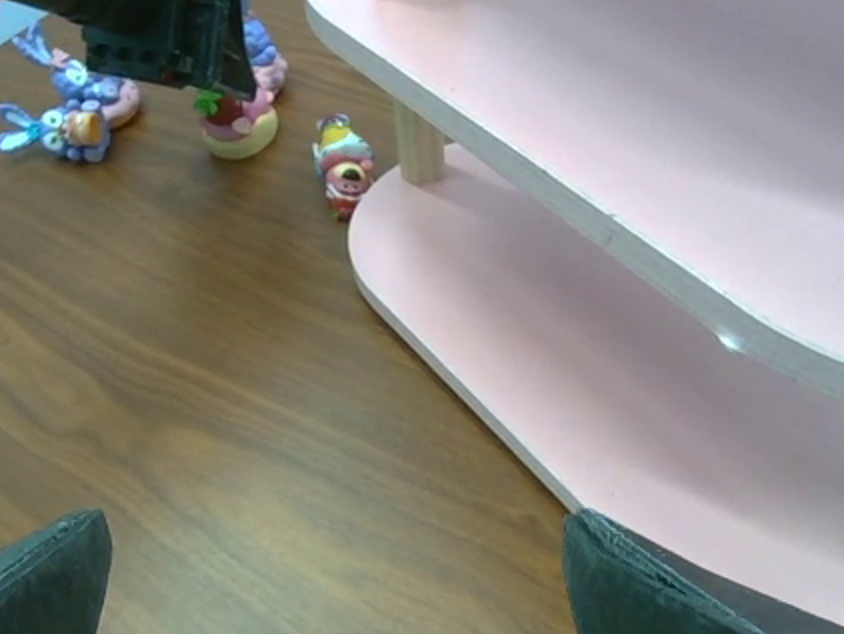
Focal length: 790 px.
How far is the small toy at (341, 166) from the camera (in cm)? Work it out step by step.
True size ≈ 4.0 cm
Endpoints: (318, 175), (373, 155)
Size in pixels = √((373 − 318)² + (175 − 155)²) = 59 px
Depth = focal length × true size / size in pixels = 790 × 4.0 / 59 = 53.6 cm
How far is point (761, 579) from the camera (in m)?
0.34
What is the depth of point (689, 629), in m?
0.10
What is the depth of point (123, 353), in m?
0.51
